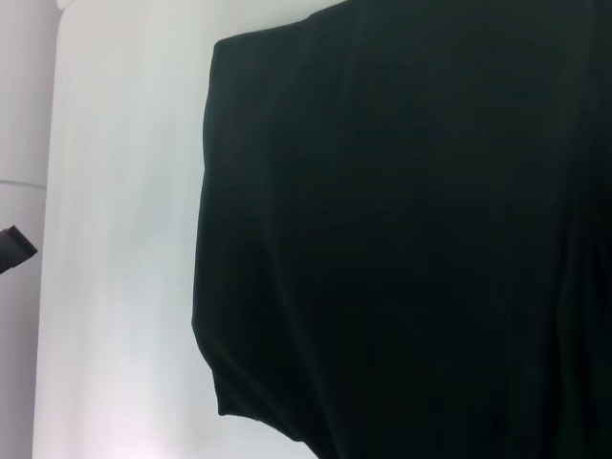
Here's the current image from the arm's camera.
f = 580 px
is the surface at (215,94) more distant from the lens than the surface at (132,338) -> nope
How far away from the viewer does the surface at (103,288) sit? -> 58.8 cm
Which one is closer to the lens, the surface at (32,282) or the surface at (388,30), in this image? -> the surface at (388,30)
So how far away from us is the surface at (154,323) in this picture? -> 49.8 cm
Distance of the surface at (186,349) from the lens? -> 45.2 cm
